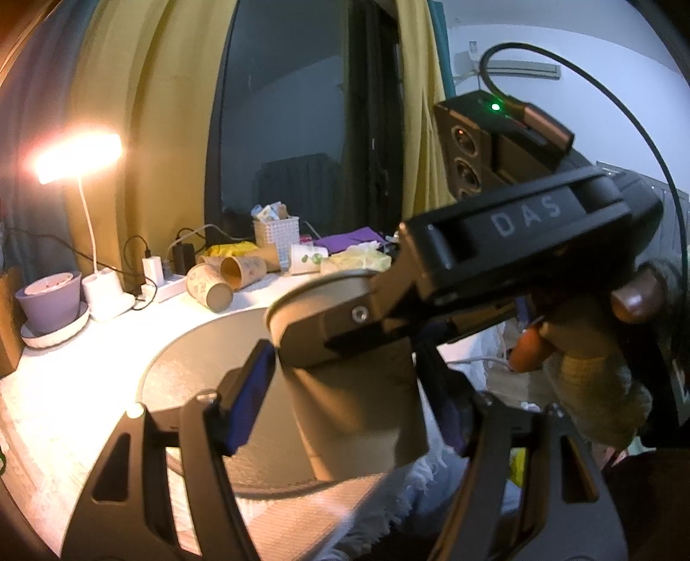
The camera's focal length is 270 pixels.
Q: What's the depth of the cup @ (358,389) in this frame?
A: 0.090 metres
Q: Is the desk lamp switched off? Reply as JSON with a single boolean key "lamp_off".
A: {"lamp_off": false}
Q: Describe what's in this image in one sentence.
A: A black gripper marked DAS holds a paper cup above a table with a round grey mat, more cups, a small basket, a purple pot and a glowing lamp, with curtains and a dark window behind.
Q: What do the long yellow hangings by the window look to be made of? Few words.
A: Fabric
